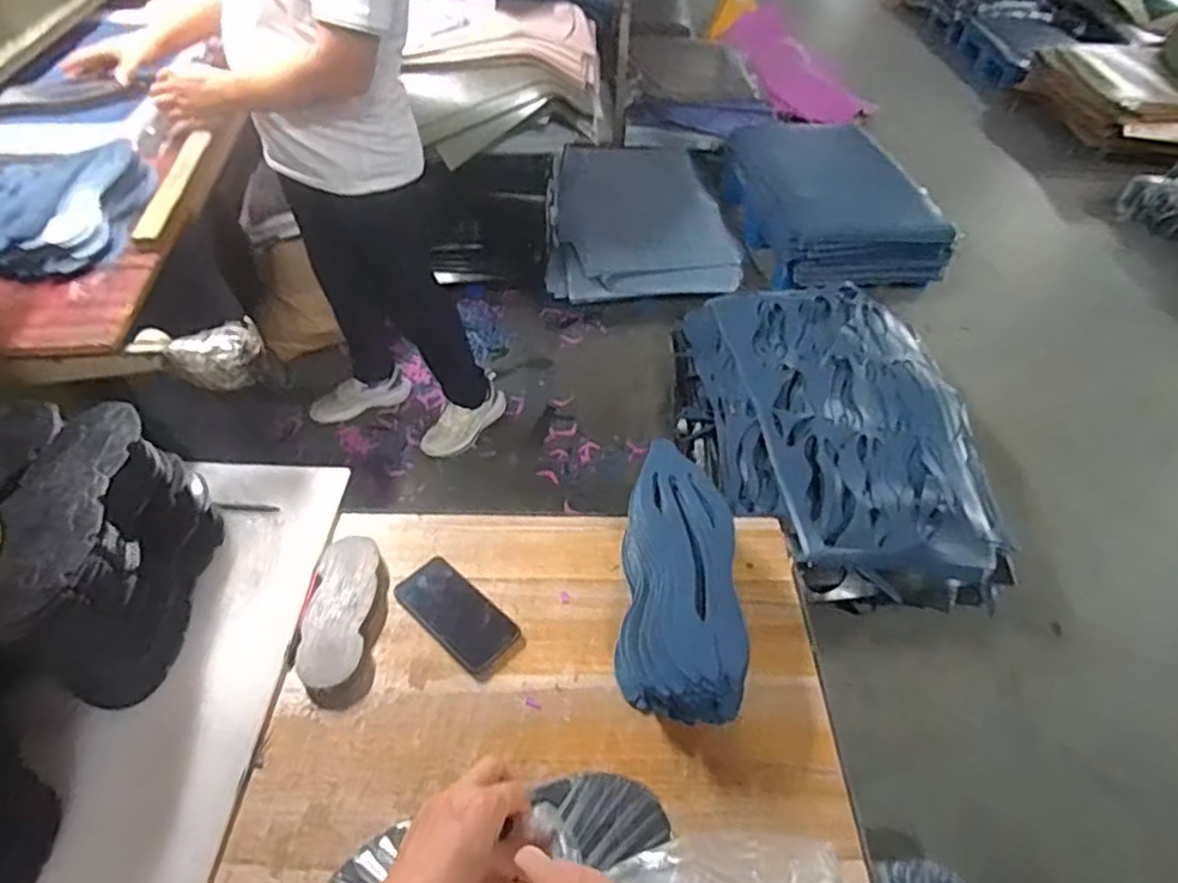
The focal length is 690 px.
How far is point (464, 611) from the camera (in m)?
0.853
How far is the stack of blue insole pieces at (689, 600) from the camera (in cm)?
81.5
